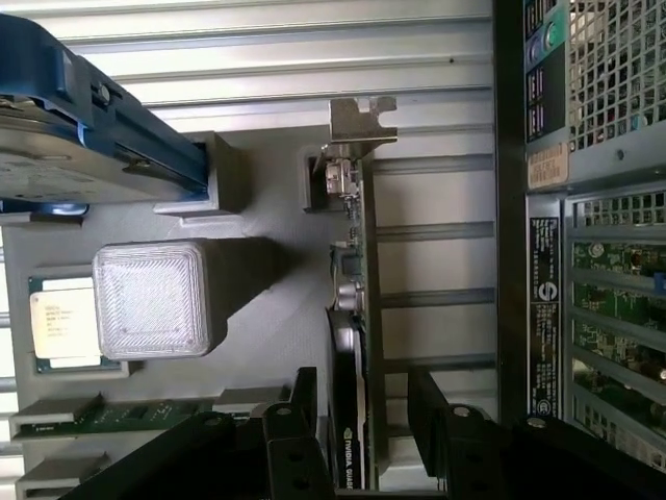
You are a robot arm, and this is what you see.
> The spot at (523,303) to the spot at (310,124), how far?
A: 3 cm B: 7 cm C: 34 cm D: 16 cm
D
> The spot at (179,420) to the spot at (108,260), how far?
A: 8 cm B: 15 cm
B
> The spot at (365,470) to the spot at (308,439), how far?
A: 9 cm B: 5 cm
A
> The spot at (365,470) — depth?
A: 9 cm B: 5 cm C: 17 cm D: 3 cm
C
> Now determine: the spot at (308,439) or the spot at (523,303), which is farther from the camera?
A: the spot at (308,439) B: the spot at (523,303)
B
